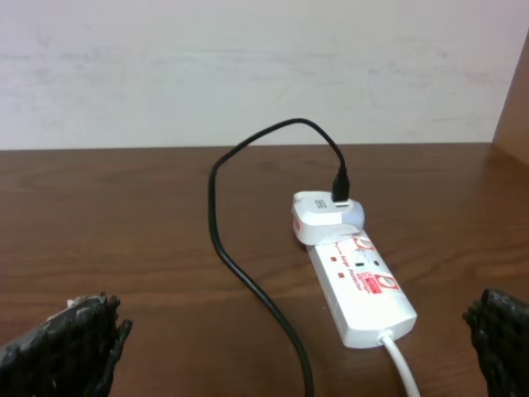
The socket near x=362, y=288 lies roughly 22.4 cm from the fingertips.
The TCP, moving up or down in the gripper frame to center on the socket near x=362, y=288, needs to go 12.6 cm down.
